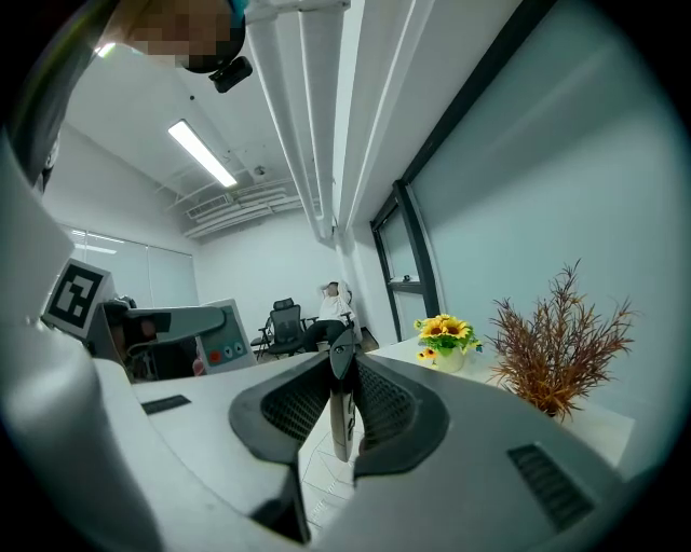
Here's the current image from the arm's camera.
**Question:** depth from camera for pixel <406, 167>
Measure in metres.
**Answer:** That's 1.007 m.

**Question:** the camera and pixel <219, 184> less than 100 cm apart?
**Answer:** Nope

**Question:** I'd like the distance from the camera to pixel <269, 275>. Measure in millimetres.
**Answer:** It's roughly 3049 mm from the lens.

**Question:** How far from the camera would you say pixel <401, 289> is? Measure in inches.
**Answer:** I'd estimate 69.5 in.

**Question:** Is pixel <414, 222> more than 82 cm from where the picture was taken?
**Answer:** Yep

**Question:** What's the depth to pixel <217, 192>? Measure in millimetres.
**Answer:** About 2507 mm.

